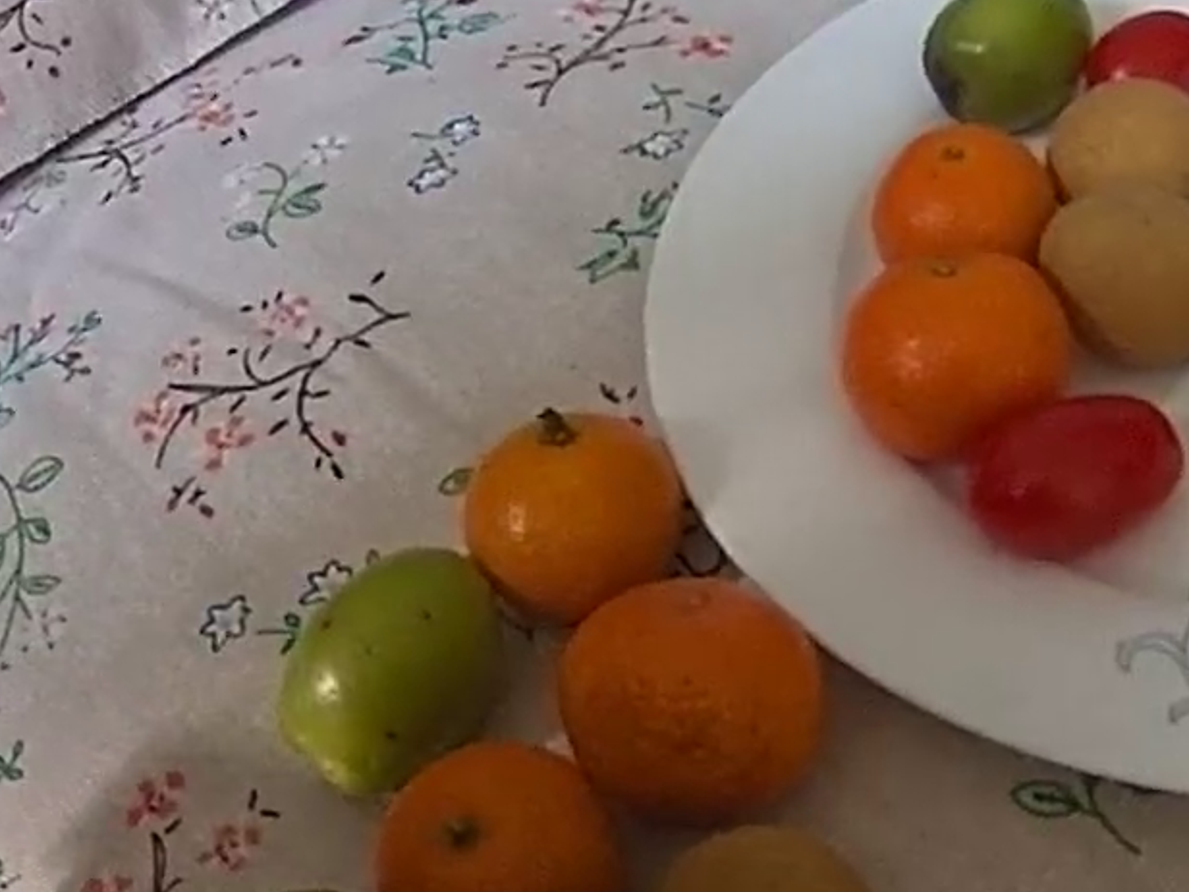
Width across the orange located at (x=690, y=701), please. I need it in metres.
Answer:
0.034 m
Quick one: depth of the orange located at (x=690, y=701)? I need it in metres.
Answer:
0.178 m
